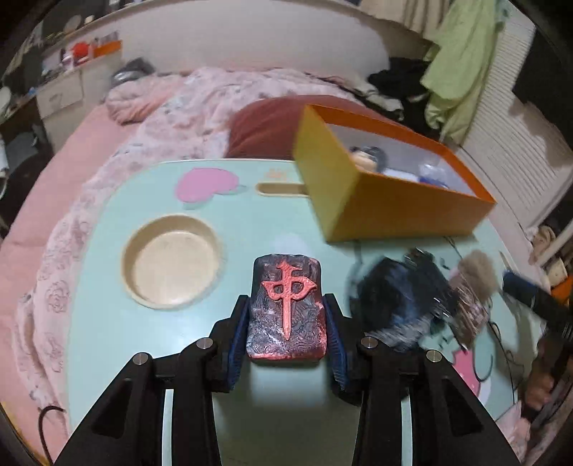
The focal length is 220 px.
What's nearer the camera in this picture, the spot at (428, 173) or the spot at (269, 319)?

The spot at (269, 319)

How much distance lies between the spot at (436, 277) and the spot at (428, 173), point to point? A rough figure will do.

Roughly 217 mm

Compare the spot at (234, 133) with the spot at (191, 169): which one is closer to the camera?

The spot at (191, 169)

Tell me the distance from the viewpoint to the spot at (312, 57). A rough figure will do.

Roughly 903 mm

How far is the spot at (226, 135) from me, looking through this camera? A rough figure will do.

Roughly 431 mm

Between the spot at (234, 133) and the spot at (226, 135), what's the distance? A rough figure will do.

Roughly 207 mm

How far away does the spot at (436, 277) sit from the point where this was shot? A rough figure will do.

Roughly 140 mm

